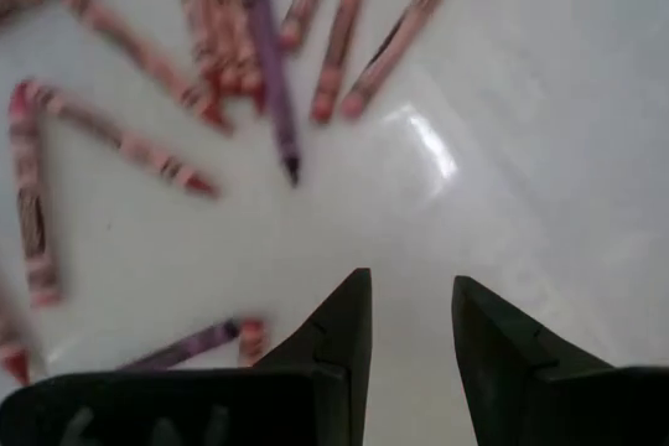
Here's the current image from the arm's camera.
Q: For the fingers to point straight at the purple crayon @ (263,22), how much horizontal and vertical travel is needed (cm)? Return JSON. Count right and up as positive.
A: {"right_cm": -5.9, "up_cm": 7.7}
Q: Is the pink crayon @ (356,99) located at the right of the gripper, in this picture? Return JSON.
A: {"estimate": false}
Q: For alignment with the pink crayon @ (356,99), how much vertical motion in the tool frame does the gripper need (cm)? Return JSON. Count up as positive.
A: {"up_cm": 4.6}
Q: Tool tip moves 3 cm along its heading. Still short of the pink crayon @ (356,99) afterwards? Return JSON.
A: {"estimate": true}
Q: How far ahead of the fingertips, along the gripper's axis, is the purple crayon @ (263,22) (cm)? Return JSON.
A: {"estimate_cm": 9.5}
